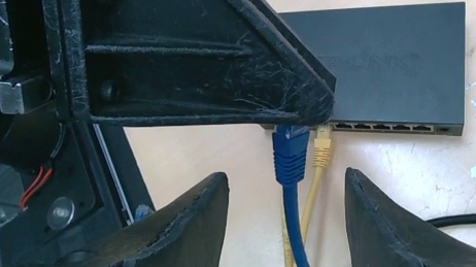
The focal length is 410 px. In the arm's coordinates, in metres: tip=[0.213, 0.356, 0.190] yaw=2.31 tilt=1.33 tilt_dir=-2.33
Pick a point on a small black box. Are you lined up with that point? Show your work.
Small black box: pixel (395, 58)
Spot straight below the gripper: (290, 185)
Gap right in the image ≈ 0.042 m
Gap up in the image ≈ 0.131 m
Image right, in the arm's axes = (cos(yaw), sin(yaw)) = (cos(2.31), sin(2.31)) = (-0.674, 0.739)
Image up, in the arm's axes = (-sin(yaw), cos(yaw)) = (-0.739, -0.674)
Move = gap right · image right + gap up · image up = 0.042 · (-0.674, 0.739) + 0.131 · (-0.739, -0.674) = (-0.125, -0.057) m
Target = tip + move = (0.213, 0.356) + (-0.125, -0.057) = (0.088, 0.299) m
Length of the move = √((-0.125)² + (-0.057)²) = 0.137 m
Lined up (within 0.02 m)? 0.137 ≥ 0.02, so no
